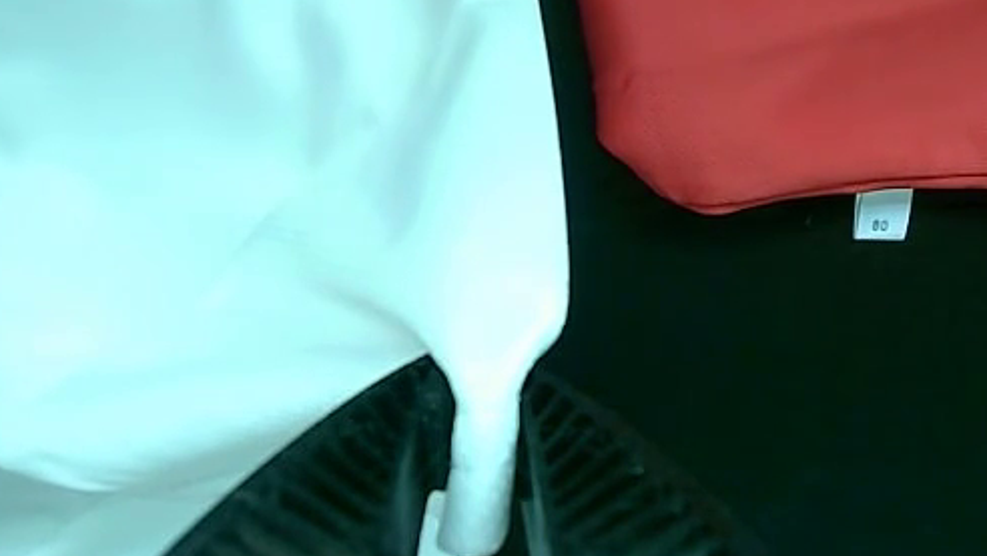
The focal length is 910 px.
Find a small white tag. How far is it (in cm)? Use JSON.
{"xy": [883, 213], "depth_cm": 24.7}
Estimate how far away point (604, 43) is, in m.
0.220
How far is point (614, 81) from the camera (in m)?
0.220
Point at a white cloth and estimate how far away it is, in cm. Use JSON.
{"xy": [219, 153], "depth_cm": 20.7}
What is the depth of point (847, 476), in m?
0.256
